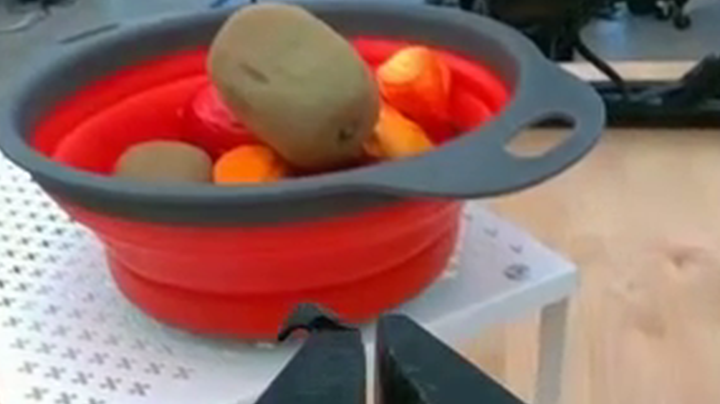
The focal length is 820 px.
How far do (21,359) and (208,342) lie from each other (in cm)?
6.8

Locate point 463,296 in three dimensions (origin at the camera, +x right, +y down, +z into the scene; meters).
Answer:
(0.038, 0.035, 0.312)

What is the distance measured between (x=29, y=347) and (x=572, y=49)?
2.283 ft

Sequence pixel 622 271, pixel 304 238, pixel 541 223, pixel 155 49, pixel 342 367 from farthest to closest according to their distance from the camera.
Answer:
pixel 541 223 > pixel 622 271 > pixel 155 49 > pixel 304 238 > pixel 342 367

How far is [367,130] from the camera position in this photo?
294mm

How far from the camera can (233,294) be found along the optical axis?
0.866 ft

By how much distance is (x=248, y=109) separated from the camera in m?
0.288

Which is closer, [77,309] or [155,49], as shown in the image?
[77,309]

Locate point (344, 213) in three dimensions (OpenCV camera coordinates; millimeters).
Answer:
(-5, 3, 230)

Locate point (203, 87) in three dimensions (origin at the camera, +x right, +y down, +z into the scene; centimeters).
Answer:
(-7.4, -5.4, 37.7)

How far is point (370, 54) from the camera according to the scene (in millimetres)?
378

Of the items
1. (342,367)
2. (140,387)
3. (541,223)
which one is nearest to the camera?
(342,367)

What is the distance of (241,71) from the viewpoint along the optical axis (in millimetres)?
287

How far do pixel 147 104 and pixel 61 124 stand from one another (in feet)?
0.156

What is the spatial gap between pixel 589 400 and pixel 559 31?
16.20 inches

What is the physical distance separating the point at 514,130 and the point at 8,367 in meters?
0.192

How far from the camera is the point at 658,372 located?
1.559 feet

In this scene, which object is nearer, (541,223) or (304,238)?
(304,238)

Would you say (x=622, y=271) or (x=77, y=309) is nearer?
(x=77, y=309)

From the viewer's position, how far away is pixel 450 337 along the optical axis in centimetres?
30.3

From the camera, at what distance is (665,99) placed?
0.760m

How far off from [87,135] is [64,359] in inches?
3.88

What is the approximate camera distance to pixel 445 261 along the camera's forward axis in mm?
308
